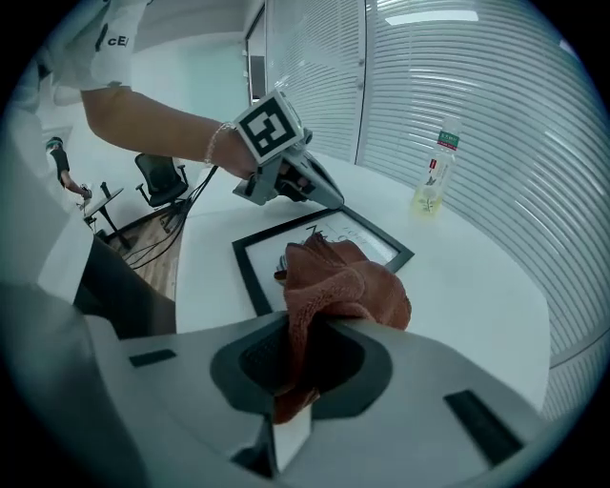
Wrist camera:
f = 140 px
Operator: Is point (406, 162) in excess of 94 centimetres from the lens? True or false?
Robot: false
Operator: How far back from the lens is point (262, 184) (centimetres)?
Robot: 18.9 centimetres
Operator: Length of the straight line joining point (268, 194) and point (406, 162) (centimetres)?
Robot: 46.9 centimetres
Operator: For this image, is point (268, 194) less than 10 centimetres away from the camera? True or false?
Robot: false
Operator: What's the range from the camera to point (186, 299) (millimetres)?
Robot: 137 millimetres
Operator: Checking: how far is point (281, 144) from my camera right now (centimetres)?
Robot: 14.7 centimetres
